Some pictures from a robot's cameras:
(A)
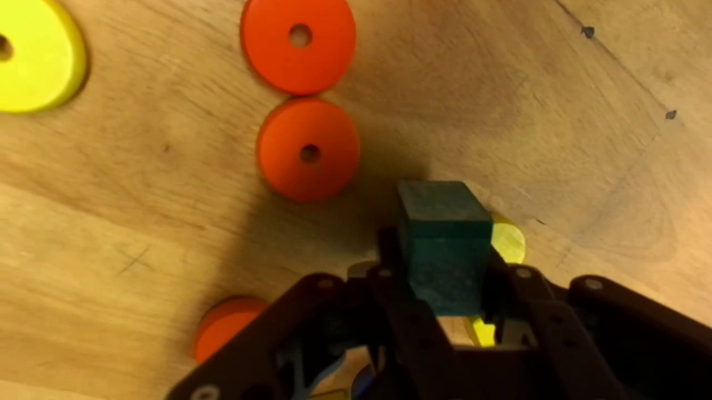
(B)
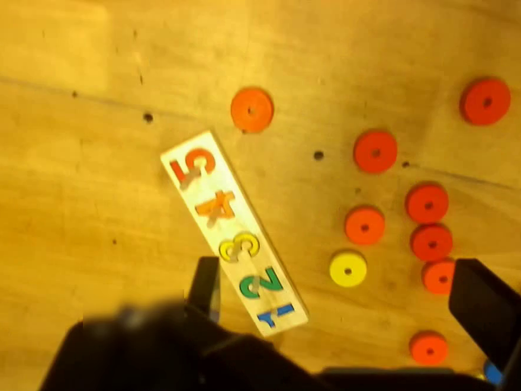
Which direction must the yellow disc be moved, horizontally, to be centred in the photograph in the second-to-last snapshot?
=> right
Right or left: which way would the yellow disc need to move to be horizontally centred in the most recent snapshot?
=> left
